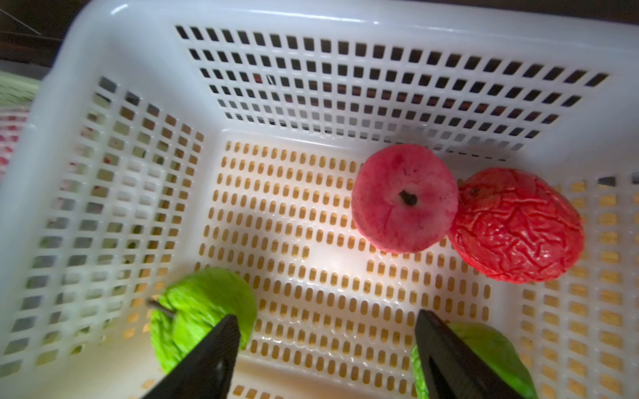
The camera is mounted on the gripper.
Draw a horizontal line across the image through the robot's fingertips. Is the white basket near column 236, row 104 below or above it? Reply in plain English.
In the image, the white basket near column 236, row 104 is above the robot's fingertips.

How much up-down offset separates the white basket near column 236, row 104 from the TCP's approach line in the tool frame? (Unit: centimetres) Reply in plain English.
Should be 6.9 cm up.

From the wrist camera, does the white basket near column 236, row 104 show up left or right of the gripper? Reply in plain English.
From what I can see, left.

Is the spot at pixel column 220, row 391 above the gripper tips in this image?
No.

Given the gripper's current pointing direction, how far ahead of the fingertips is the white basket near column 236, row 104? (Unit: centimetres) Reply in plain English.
14.0 cm ahead.

